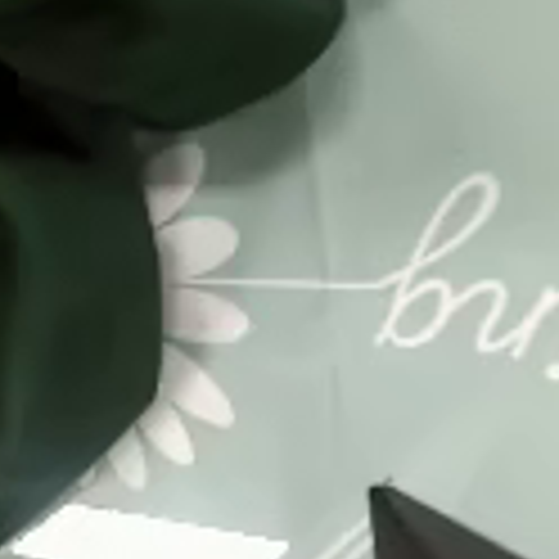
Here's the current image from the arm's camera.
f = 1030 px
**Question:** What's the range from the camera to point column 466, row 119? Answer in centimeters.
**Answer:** 21.7 centimeters

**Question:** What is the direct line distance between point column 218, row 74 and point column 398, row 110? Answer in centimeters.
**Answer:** 3.9 centimeters

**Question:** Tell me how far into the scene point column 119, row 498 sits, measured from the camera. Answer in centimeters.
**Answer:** 30.0 centimeters

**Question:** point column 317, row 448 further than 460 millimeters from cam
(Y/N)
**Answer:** N

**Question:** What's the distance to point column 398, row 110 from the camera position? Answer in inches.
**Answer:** 8.8 inches

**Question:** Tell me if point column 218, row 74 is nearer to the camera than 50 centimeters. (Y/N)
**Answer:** Y

